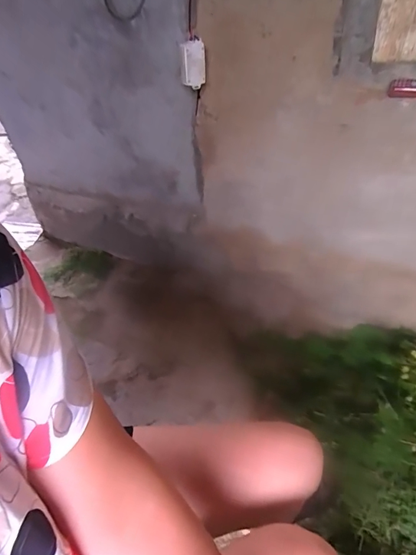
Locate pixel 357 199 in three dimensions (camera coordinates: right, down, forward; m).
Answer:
(0.373, -0.194, 0.914)

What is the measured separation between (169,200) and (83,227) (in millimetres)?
429

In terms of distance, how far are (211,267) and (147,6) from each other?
2.337ft

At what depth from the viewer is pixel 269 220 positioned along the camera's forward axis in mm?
1052

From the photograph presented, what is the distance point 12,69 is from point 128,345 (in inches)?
36.39

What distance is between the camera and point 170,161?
1.10 meters

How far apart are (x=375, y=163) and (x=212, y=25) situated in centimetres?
48.7

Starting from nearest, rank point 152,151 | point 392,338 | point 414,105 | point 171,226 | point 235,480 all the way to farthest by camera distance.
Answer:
point 235,480 < point 414,105 < point 392,338 < point 152,151 < point 171,226

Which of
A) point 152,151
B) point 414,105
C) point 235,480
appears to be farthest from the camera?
point 152,151

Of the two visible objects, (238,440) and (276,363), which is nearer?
(238,440)

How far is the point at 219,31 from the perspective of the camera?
813mm

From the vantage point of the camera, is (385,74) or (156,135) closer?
(385,74)

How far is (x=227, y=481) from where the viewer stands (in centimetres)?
43.4

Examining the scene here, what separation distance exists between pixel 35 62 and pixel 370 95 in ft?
3.11

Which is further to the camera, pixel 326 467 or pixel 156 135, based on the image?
pixel 156 135

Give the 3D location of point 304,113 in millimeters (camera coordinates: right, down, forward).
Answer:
(225, -382, 851)

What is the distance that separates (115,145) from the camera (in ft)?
3.81

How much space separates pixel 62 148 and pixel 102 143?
0.18 metres

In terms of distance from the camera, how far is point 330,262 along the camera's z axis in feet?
3.28

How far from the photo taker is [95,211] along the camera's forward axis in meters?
1.37

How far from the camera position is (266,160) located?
983mm

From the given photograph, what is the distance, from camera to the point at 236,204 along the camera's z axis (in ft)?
3.53

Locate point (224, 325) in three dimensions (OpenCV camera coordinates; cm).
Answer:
(5.1, 14.8, 115.7)
